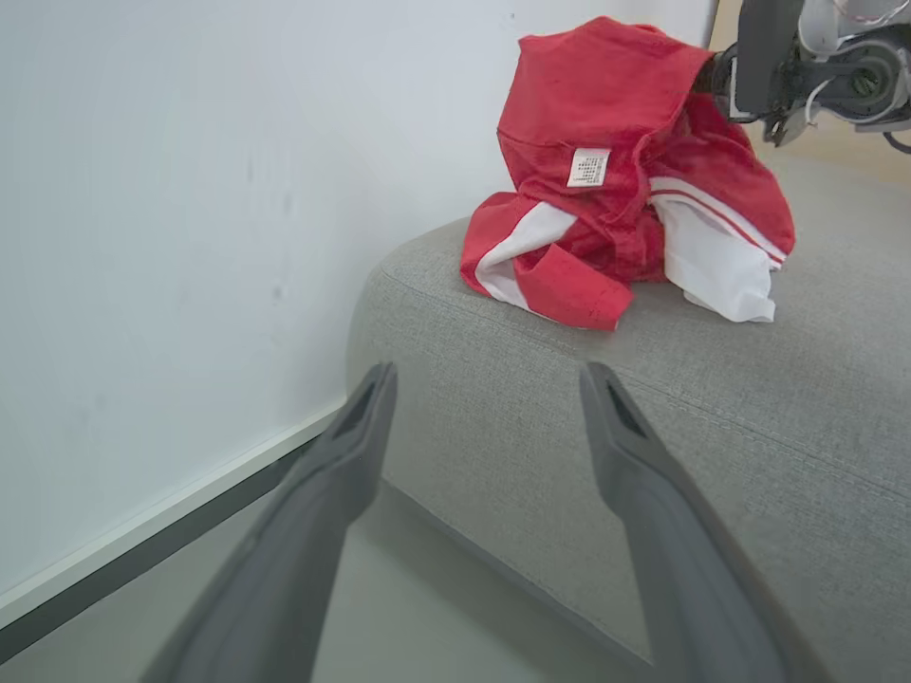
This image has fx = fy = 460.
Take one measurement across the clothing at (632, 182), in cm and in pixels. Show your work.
Real size ≈ 22.8 cm
Endpoints: (500, 145), (792, 227)
Apparent size = sqrt((792 - 500)^2 + (227 - 145)^2) = 303 px
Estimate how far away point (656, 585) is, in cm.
7.1
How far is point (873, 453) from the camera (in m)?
0.253
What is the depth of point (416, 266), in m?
0.411
